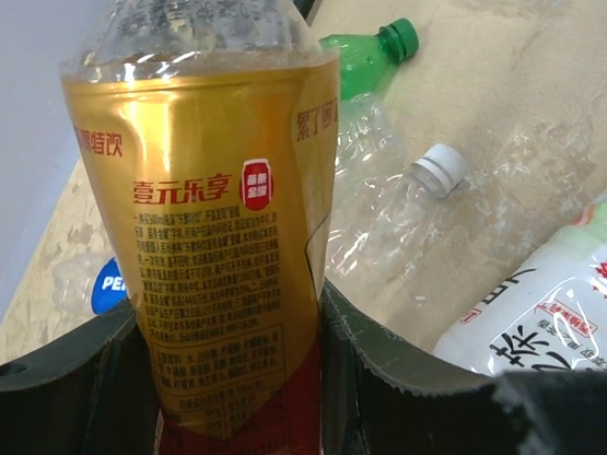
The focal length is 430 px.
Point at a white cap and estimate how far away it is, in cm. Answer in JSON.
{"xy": [443, 161], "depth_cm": 28.3}
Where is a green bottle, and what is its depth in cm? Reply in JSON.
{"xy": [370, 58], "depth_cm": 33.0}
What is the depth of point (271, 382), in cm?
9.6
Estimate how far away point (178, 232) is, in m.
0.079
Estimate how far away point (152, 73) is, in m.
0.073
